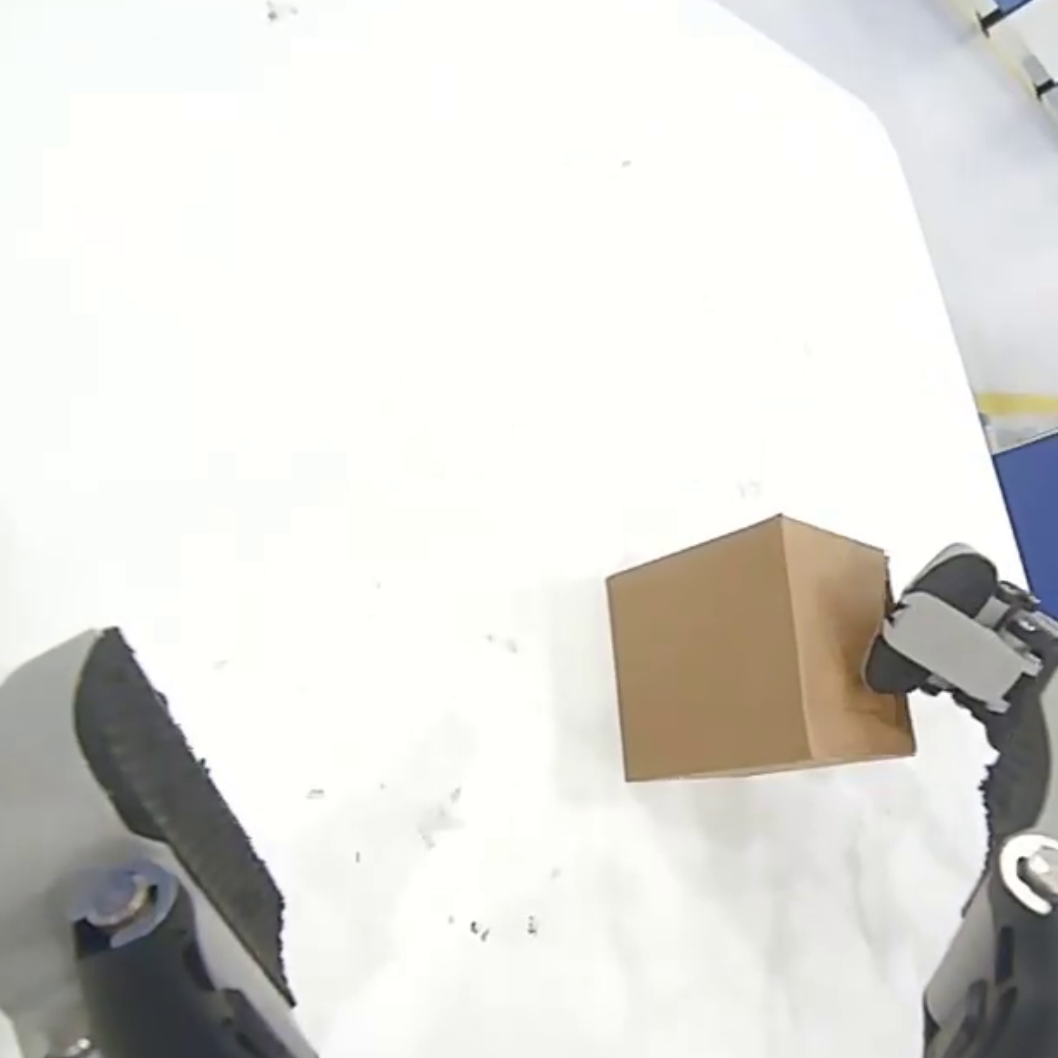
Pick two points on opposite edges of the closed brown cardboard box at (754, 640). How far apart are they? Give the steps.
Actual size ≈ 8.4 cm
Opposite edges: (740, 529), (772, 775)
Apparent size = sqrt((772 - 740)^2 + (775 - 529)^2) = 248 px
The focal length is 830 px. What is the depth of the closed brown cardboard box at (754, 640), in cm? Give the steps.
Distance = focal length * actual size / apparent size = 830 * 8.4 / 248 = 28.1 cm
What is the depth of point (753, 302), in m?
0.47
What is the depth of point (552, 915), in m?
0.27
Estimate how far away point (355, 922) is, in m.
0.22
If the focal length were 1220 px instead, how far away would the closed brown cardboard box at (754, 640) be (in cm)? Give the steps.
Distance = focal length * actual size / apparent size = 1220 * 8.4 / 248 = 41.3 cm
